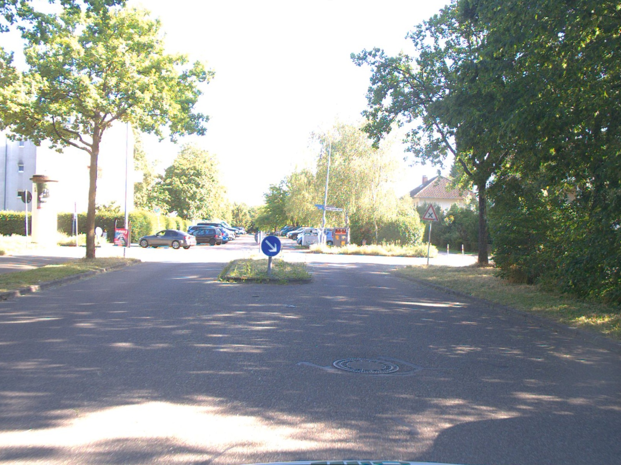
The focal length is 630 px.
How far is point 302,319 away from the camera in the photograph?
10.8 meters

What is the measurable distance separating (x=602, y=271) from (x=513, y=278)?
216 inches

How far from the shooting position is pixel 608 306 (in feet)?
40.9

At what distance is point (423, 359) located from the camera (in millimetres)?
7812

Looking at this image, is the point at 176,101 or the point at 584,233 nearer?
the point at 584,233

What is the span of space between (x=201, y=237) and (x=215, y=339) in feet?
134

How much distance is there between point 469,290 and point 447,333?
22.9 feet

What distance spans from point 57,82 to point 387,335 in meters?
20.1

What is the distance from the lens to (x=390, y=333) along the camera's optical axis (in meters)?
9.62

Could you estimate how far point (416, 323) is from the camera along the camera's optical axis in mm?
10881

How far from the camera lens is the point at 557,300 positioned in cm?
1350

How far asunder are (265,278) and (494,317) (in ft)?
24.6

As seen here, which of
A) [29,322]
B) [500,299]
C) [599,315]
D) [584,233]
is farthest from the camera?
[500,299]

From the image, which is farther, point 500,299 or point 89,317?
point 500,299

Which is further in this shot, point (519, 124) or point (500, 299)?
point (500, 299)

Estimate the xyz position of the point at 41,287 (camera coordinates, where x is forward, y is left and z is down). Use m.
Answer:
(16.05, 6.79, 1.34)

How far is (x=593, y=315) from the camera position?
37.7 feet

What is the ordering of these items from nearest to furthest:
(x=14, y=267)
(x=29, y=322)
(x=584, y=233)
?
(x=29, y=322)
(x=584, y=233)
(x=14, y=267)

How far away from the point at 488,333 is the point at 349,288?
7.35 metres

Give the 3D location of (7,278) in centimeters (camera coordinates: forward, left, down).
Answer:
(1762, 838, 121)

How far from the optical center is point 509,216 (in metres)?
17.9

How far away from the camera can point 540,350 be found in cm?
873

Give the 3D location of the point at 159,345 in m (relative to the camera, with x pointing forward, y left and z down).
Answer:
(8.40, 2.00, 1.43)
